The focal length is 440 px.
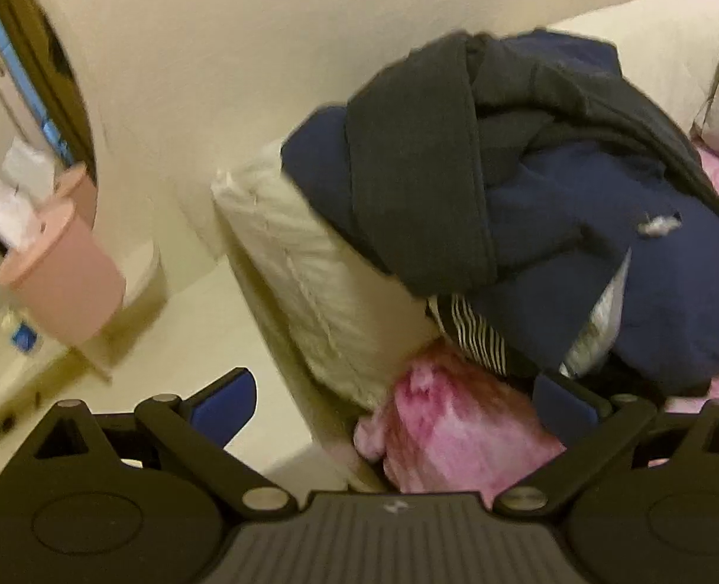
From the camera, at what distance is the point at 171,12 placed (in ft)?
1.50

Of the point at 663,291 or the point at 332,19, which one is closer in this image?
the point at 663,291

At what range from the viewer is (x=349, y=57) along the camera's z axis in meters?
0.62

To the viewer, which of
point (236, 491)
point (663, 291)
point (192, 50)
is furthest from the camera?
point (192, 50)

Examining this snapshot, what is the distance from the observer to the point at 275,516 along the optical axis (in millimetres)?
63

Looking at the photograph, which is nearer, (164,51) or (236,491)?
(236,491)

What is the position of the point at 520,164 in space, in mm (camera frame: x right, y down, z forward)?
(162, -130, 415)

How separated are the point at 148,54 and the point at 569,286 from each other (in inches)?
22.80

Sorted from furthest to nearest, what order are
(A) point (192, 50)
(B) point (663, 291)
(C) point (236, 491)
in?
1. (A) point (192, 50)
2. (B) point (663, 291)
3. (C) point (236, 491)

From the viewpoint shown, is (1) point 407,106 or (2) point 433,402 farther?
(2) point 433,402

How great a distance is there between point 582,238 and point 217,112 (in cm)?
50.3

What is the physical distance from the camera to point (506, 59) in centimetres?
41.5

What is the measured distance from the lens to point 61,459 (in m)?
0.07

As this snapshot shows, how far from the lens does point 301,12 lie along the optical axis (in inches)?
21.34

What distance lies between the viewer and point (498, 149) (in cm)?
41.1

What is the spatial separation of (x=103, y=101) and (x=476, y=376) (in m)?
0.65

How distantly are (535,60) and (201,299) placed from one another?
0.58 metres

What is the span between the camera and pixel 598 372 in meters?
0.39

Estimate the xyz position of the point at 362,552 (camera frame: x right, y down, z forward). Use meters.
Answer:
(0.000, 0.037, 0.054)

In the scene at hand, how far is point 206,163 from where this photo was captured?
60.9 cm

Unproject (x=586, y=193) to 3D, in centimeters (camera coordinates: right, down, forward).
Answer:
(22.4, -9.9, 39.0)

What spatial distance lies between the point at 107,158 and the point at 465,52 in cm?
48.4

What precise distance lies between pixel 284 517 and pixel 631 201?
44.9cm
